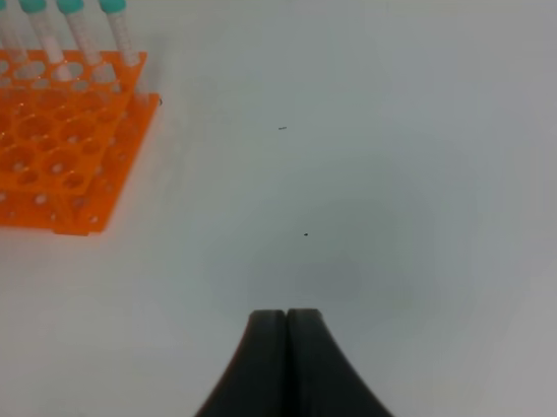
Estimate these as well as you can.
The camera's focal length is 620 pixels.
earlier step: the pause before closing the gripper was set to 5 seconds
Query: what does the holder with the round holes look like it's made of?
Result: it looks like plastic.
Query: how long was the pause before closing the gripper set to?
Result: 5 seconds
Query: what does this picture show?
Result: a dark gripper over a mostly empty pale surface, with some capped tubes in an orange rack off to one side.
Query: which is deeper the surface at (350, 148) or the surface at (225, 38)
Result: surface at (225, 38)
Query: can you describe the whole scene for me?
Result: an orange rack with round holes sits in the top left corner, holding a few clear tubes with teal caps. the rest is mostly a bare, pale surface with a couple of tiny dark specks on it. the dark gripper pokes in from the bottom edge.
